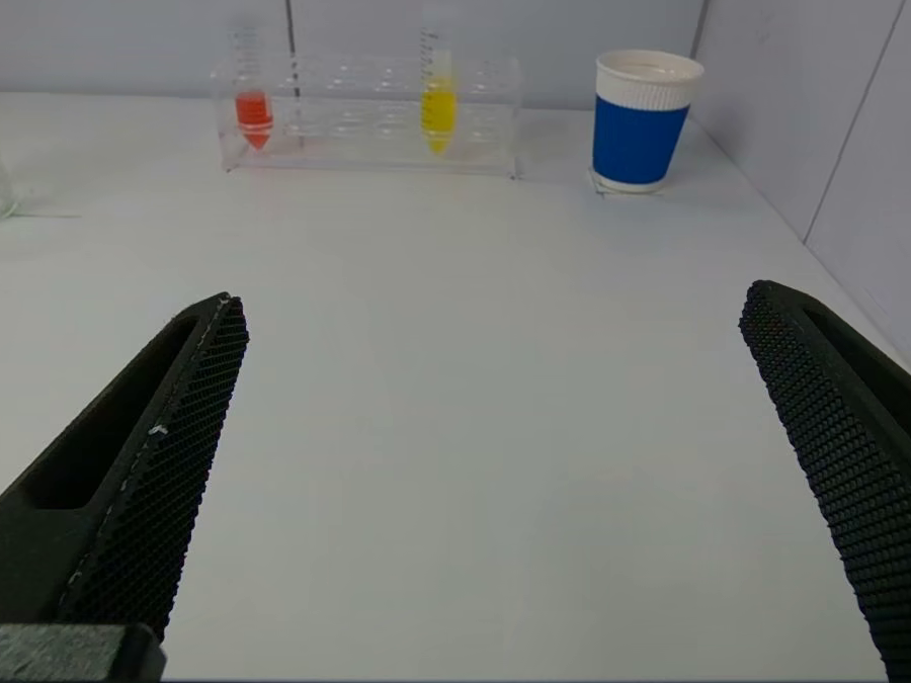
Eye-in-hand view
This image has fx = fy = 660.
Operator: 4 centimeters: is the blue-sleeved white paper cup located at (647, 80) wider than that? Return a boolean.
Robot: true
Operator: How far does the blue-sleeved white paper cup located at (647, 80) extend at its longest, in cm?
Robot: 10.8 centimeters
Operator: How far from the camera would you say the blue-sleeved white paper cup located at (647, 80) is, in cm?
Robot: 45.3 centimeters
